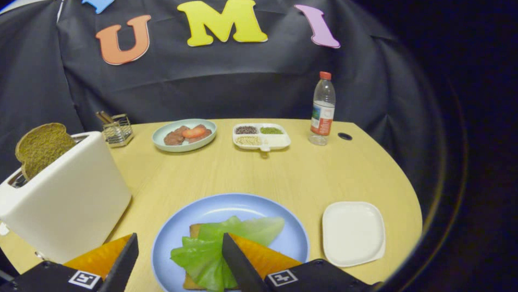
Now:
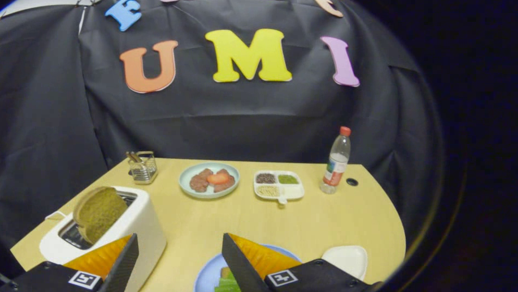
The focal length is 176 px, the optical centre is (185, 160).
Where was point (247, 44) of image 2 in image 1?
[219, 11]
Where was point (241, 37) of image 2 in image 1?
[212, 6]
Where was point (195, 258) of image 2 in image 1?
[162, 213]
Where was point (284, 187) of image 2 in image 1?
[267, 137]
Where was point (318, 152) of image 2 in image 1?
[304, 108]
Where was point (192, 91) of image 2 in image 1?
[167, 57]
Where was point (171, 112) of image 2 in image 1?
[147, 79]
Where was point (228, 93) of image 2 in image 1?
[203, 56]
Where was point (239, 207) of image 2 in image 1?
[216, 158]
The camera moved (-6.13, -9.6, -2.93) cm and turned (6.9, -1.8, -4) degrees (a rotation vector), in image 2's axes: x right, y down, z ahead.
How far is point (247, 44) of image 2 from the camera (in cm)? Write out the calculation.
Same point in image 1: (219, 11)
Lens distortion: too large to triangulate
Depth by eye ≈ 58.7 cm
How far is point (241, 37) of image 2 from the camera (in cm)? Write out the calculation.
Same point in image 1: (212, 6)
Lens distortion: too large to triangulate
Depth by eye ≈ 57.4 cm
